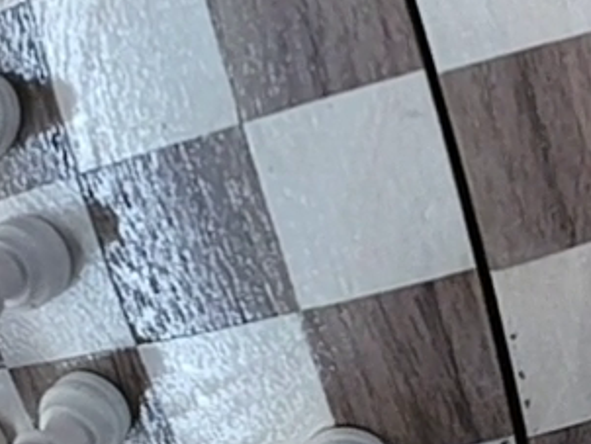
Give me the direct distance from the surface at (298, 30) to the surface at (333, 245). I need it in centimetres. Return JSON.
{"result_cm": 3.2}
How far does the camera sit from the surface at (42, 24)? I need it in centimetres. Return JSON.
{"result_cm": 10.1}
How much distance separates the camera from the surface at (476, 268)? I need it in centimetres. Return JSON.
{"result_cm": 9.8}
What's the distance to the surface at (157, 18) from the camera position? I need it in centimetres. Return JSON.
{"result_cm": 9.7}
